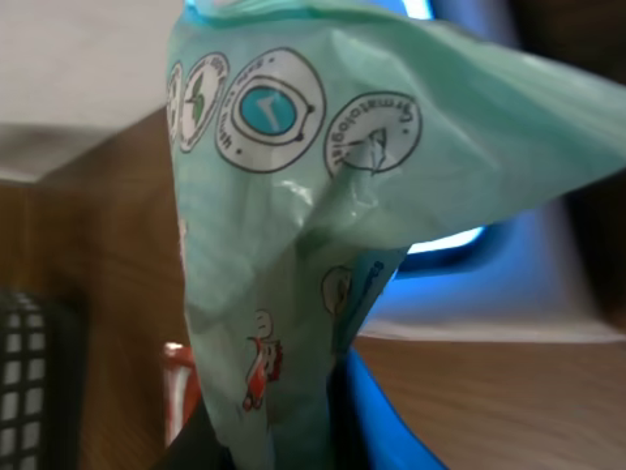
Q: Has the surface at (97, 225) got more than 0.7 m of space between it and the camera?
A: No
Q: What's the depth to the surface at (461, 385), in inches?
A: ~6.5 in
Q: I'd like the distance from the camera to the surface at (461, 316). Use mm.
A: ~164 mm
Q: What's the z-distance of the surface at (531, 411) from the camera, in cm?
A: ~14.9 cm
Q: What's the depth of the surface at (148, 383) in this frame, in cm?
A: ~34.9 cm
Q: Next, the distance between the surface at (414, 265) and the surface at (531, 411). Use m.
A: ~0.064 m
